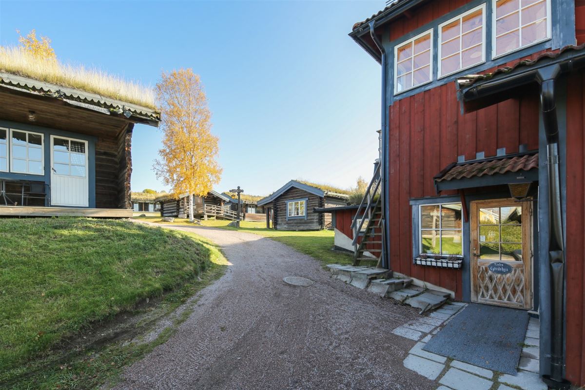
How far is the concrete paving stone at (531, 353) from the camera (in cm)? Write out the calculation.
Edge pixels: (522, 352), (539, 352)
Physical size: about 22.3 cm
Size in the image = 539 - 522 = 17 px
Focal length: about 270 px
Depth = focal length * physical size / size in the image = 270 * 22.3 / 17 = 354.2 cm
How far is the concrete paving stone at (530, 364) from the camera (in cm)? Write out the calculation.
Edge pixels: (519, 362), (539, 366)
Physical size: about 24.4 cm
Size in the image = sqrt((539 - 519)^2 + (366 - 362)^2) = 20 px
Depth = focal length * physical size / size in the image = 270 * 24.4 / 20 = 329.4 cm
